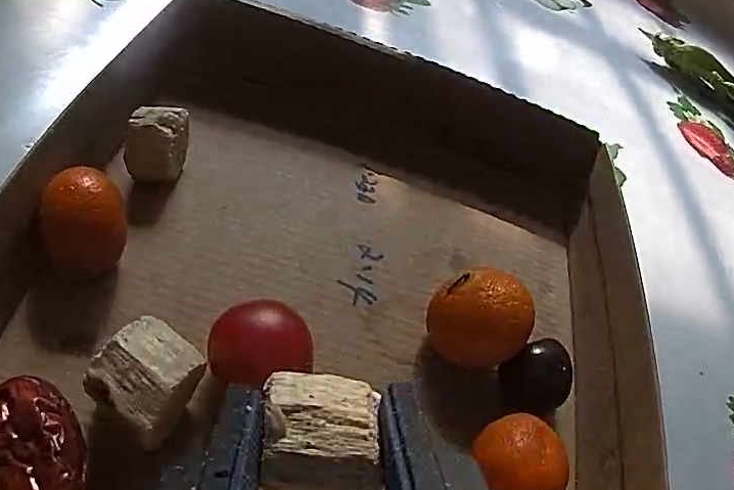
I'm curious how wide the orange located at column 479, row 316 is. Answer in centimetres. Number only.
3.5
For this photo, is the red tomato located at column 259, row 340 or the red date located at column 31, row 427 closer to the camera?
red date
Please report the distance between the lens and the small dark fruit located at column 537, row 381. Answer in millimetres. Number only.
192
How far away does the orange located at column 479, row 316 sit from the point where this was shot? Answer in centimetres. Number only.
18.8
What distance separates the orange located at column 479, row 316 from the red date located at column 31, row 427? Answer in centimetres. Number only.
13.1
